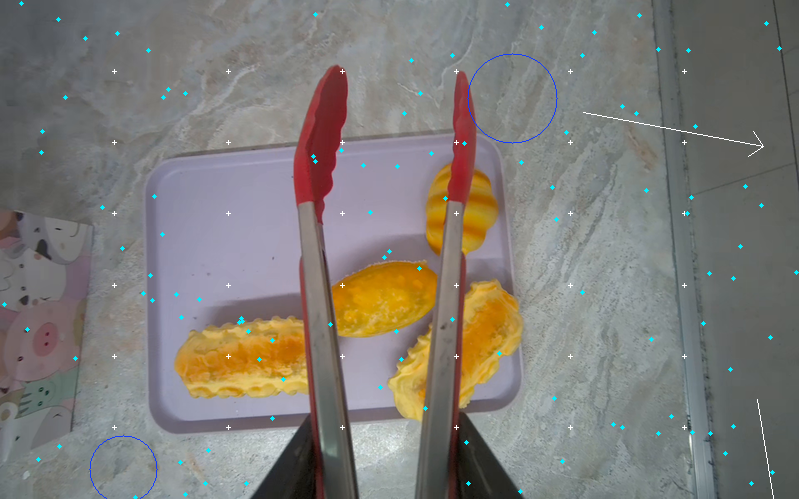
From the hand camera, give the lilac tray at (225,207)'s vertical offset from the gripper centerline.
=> up 8 millimetres
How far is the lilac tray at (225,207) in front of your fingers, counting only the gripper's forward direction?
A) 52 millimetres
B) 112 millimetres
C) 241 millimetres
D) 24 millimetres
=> C) 241 millimetres
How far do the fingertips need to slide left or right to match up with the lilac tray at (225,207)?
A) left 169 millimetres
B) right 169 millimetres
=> A) left 169 millimetres
